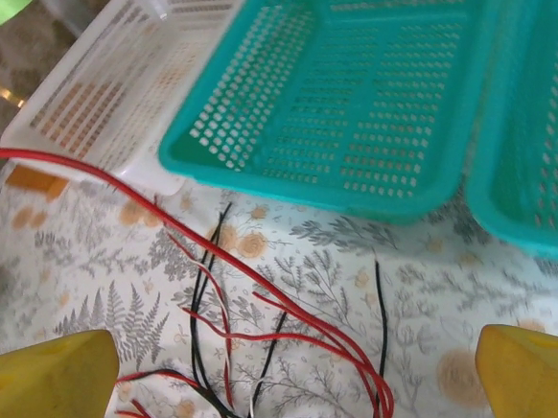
depth from camera for pixel (359, 233)
[1] 35.1 centimetres
[2] 18.6 centimetres
-> 1
depth from camera for pixel (379, 356)
[1] 48.2 centimetres
[2] 29.5 centimetres
-> 2
depth from camera for pixel (412, 15)
[1] 24.6 centimetres
[2] 44.8 centimetres
[3] 81.4 centimetres
[4] 13.5 centimetres
-> 2
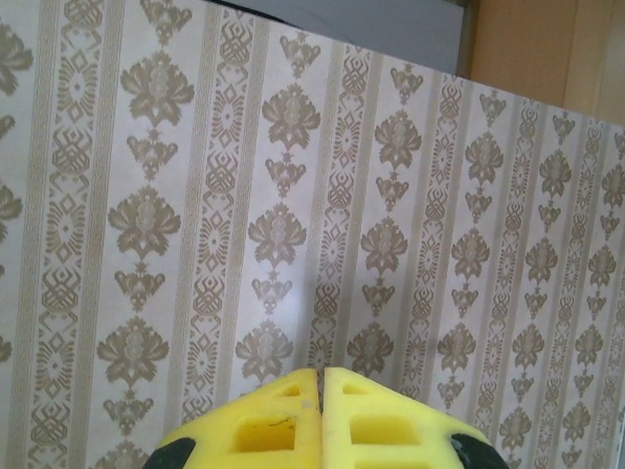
depth from camera for pixel (419, 365)
[1] 55.5 centimetres
[2] 85.7 centimetres
-> 1
depth from camera for pixel (52, 255)
[1] 38.8 centimetres
[2] 71.5 centimetres
-> 1
depth from camera for pixel (34, 227)
[1] 22.4 centimetres
[2] 38.1 centimetres
-> 2
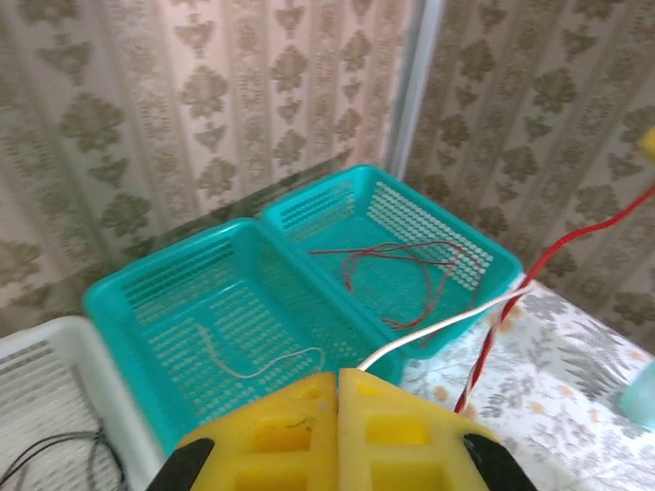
depth from camera for pixel (474, 52)
[1] 317.0 centimetres
[2] 68.0 centimetres
[3] 146.8 centimetres
-> 2
depth from camera for pixel (268, 45)
[1] 84.9 centimetres
[2] 54.4 centimetres
-> 2
depth from camera for pixel (561, 448)
[1] 36.1 centimetres
[2] 51.6 centimetres
-> 2
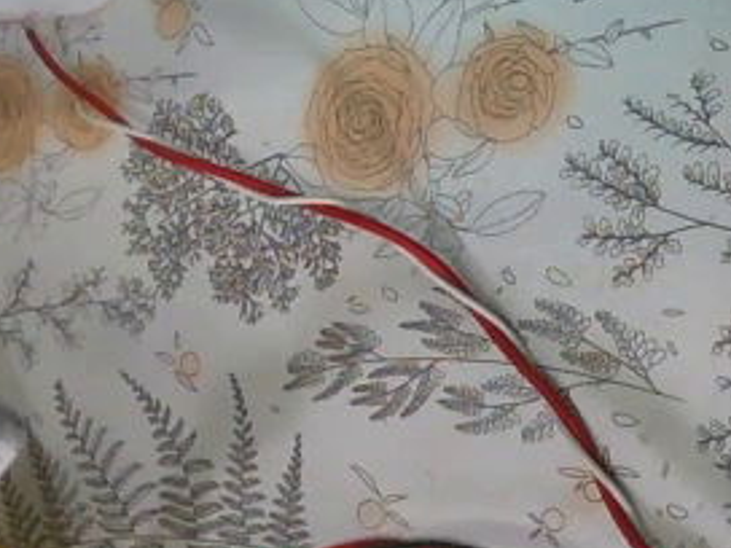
depth from camera for pixel (6, 165)
[1] 76.9 centimetres
[2] 16.8 centimetres
[3] 36.0 centimetres
[4] 164.4 centimetres
-> 3
depth from camera for pixel (157, 92)
[1] 32.2 centimetres
[2] 20.2 centimetres
-> 1
depth from camera for pixel (256, 124)
[1] 30.1 centimetres
[2] 18.6 centimetres
[3] 11.6 centimetres
-> 1
